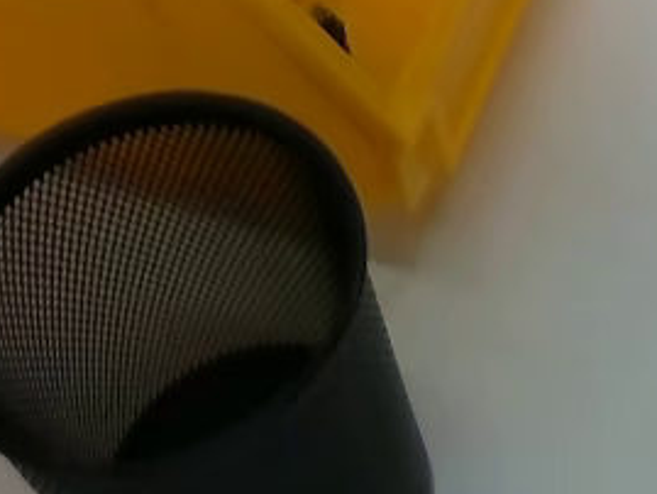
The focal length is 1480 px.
Q1. Determine whether pixel [438, 277] or pixel [387, 103] is closer to the camera.
A: pixel [438, 277]
B: pixel [387, 103]
A1. B

Q2. How far into the scene is pixel [179, 360], counting from the camera?
A: 17.8 cm
B: 36.2 cm
C: 73.5 cm
A2. B

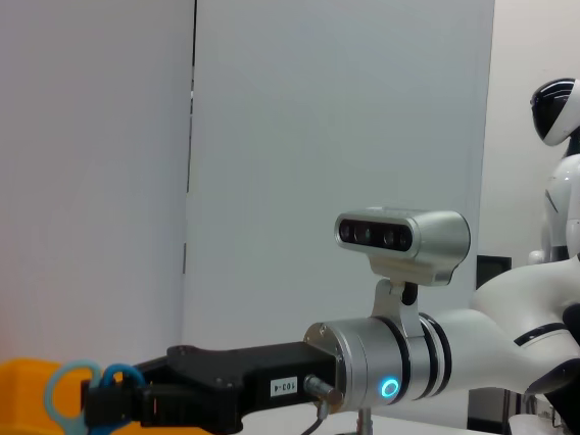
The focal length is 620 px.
Q3. Determine whether pixel [18, 358] or pixel [566, 168] is closer to the camera.
A: pixel [566, 168]
B: pixel [18, 358]
A3. B

Q4. How far into the scene is pixel [179, 186], counting from the camera?
A: 87.2 cm
B: 50.9 cm
A4. A

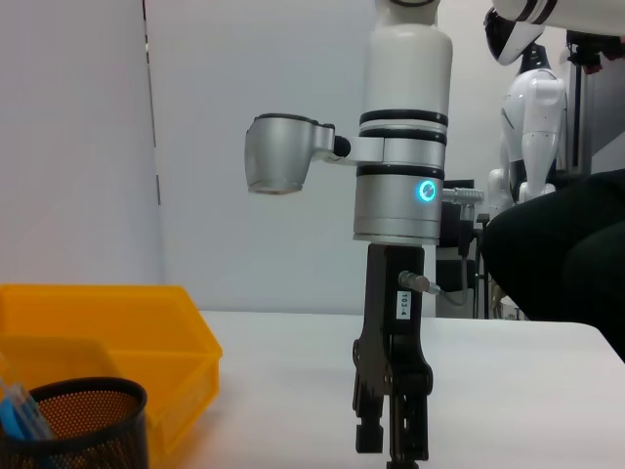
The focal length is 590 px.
Q5. Determine whether pixel [63, 254] or pixel [242, 130] is closer to the camera.
A: pixel [63, 254]
B: pixel [242, 130]
A5. A

Q6. How far into the scene is pixel [572, 443], counting from the camera?
A: 48.0 cm
B: 23.1 cm
C: 11.1 cm
A6. A

